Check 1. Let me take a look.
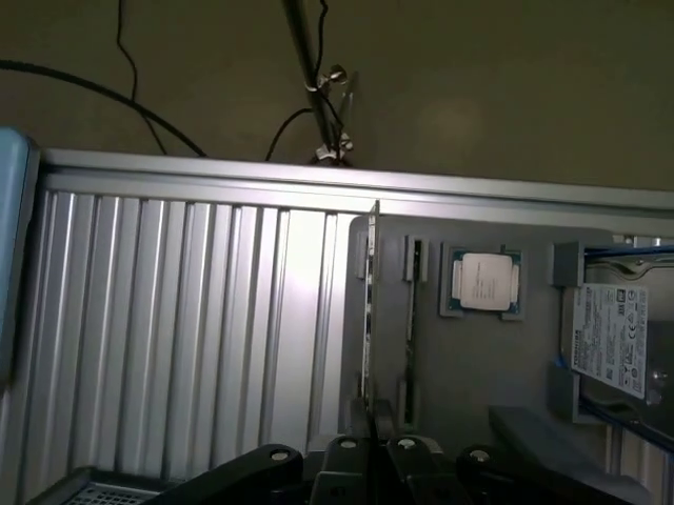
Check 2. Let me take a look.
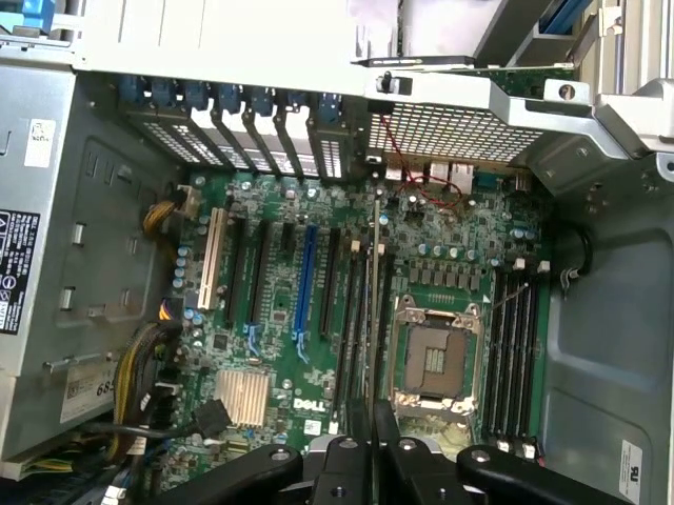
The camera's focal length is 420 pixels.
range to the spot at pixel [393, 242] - 359 mm.
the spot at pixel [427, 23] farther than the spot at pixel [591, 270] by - 87 mm.
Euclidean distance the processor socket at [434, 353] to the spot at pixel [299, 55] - 303 mm.
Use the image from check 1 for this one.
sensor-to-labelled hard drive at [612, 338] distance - 252 mm.
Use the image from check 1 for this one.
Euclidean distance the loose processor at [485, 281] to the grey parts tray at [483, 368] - 70 mm.
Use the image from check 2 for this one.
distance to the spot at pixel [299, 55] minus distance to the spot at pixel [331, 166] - 70 mm.
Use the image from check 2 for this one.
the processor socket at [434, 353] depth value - 348 mm.
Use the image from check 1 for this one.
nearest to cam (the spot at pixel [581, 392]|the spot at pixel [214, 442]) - The spot at pixel [581, 392].
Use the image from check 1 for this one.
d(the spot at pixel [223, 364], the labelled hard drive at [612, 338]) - 280 mm.
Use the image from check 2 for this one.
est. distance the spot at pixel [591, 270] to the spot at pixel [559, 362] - 78 mm.
